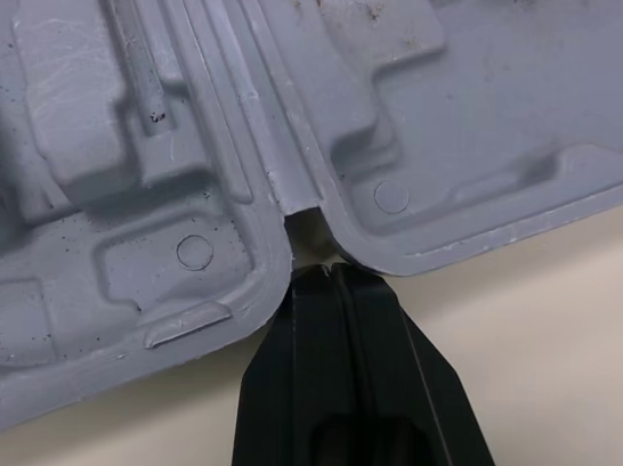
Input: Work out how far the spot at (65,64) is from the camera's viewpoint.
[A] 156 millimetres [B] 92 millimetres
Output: B
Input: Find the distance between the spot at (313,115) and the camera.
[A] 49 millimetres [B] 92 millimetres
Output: B
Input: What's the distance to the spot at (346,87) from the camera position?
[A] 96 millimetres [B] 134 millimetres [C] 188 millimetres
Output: A
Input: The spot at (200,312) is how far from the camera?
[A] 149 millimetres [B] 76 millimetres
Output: B
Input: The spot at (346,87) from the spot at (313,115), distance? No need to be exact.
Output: 11 millimetres.
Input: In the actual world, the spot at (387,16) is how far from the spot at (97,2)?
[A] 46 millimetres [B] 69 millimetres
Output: B
